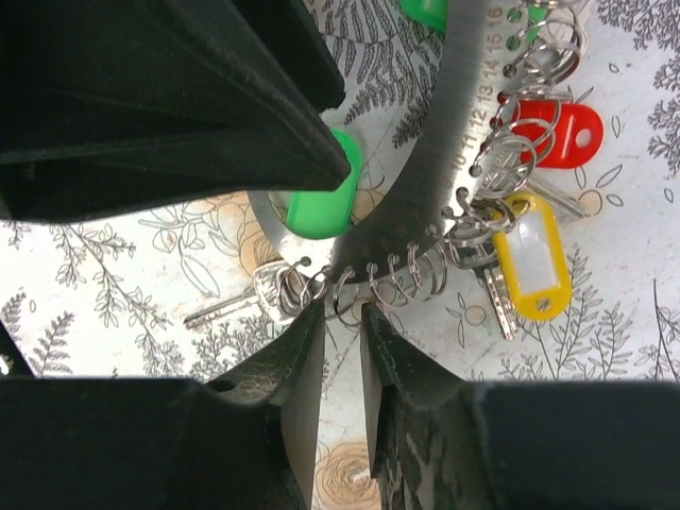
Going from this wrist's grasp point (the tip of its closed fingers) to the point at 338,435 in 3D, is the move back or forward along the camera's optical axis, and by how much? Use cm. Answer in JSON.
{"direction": "forward", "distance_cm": 2.4}

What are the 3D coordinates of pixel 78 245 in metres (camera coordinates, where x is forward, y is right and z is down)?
(0.159, -0.102, -0.005)

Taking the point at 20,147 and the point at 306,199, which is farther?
the point at 306,199

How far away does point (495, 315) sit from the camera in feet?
0.527

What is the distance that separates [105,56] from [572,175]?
0.146 metres

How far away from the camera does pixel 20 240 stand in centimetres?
15.9

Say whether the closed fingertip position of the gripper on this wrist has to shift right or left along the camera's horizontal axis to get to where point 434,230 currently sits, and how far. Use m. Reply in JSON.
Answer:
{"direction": "right", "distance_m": 0.031}

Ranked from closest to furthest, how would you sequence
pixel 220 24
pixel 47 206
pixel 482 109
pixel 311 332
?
1. pixel 220 24
2. pixel 47 206
3. pixel 311 332
4. pixel 482 109

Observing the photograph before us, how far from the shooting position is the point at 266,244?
0.515 feet

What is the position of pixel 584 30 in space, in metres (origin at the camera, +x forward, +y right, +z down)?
(0.138, 0.081, -0.077)

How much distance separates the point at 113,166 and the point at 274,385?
61 millimetres

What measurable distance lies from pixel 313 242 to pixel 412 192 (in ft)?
0.128

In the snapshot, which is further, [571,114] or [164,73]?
[571,114]

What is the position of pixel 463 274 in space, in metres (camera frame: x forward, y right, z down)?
(0.158, 0.045, 0.006)

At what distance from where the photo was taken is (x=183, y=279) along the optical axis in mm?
161

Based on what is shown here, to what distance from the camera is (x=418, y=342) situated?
164mm

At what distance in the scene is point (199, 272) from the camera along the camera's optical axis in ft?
0.525

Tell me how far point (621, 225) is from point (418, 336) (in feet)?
0.281

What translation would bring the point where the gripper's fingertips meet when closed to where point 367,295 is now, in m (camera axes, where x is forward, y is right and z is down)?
(0.009, 0.010, -0.005)

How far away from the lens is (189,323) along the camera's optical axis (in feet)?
0.540

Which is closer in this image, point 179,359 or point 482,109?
point 482,109

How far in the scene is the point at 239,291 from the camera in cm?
16.1

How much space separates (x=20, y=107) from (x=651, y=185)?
185mm

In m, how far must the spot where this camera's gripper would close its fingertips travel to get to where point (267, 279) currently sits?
0.032

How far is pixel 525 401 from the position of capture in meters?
0.033

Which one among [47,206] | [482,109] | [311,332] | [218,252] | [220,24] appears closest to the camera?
[220,24]

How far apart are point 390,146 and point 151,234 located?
95mm
